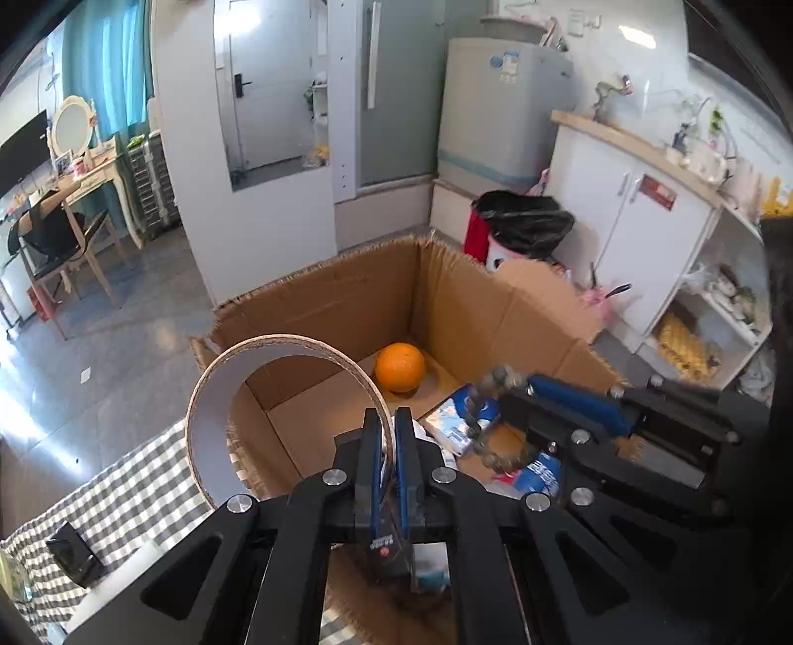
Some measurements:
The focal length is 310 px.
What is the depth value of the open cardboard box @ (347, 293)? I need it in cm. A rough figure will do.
Maybe 30 centimeters.

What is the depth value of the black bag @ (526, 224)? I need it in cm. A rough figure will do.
Maybe 94 centimeters.

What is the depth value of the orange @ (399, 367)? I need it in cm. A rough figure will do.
Maybe 32 centimeters.

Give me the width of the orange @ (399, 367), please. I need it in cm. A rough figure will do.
Somewhere near 6 centimeters.

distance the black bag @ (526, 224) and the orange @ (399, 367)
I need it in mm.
roughly 893 millimeters

